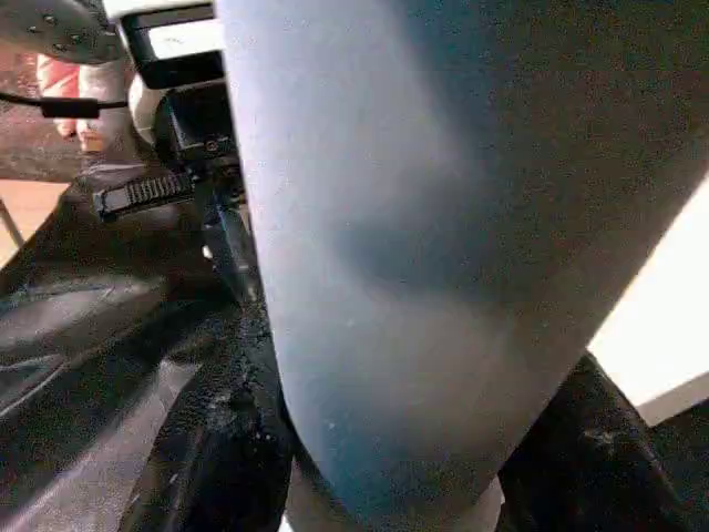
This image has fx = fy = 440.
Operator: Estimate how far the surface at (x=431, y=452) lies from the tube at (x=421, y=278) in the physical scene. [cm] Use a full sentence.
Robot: The segment joining the tube at (x=421, y=278) and the surface at (x=431, y=452) has a length of 3 centimeters.
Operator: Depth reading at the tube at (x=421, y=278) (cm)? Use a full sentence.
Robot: The z-distance from the camera to the tube at (x=421, y=278) is 5 centimeters.
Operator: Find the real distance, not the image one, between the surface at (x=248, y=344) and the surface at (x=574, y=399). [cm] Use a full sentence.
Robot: Between the surface at (x=248, y=344) and the surface at (x=574, y=399), the distance is 6 centimeters.
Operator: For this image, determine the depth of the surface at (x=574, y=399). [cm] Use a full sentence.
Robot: The estimated depth of the surface at (x=574, y=399) from the camera is 7 centimeters.
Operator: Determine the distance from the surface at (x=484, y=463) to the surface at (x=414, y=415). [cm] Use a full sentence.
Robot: Taking depth into account, the surface at (x=484, y=463) and the surface at (x=414, y=415) are 2 centimeters apart.
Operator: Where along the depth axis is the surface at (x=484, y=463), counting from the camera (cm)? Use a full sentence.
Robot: Looking through the camera, the surface at (x=484, y=463) is about 7 centimeters away.
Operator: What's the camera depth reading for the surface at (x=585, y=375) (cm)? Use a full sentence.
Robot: The surface at (x=585, y=375) is at a depth of 7 centimeters.
